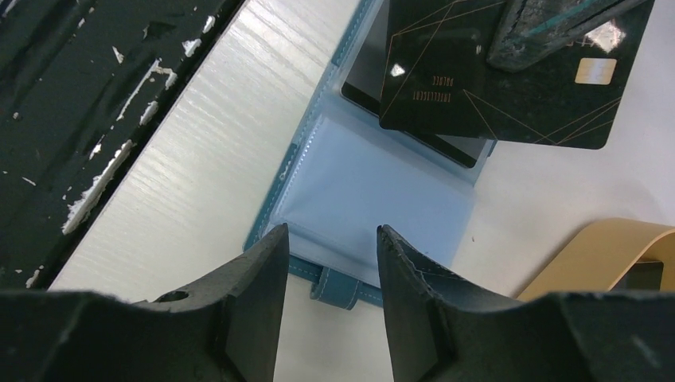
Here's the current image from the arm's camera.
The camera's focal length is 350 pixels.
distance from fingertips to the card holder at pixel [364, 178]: 3.1 centimetres
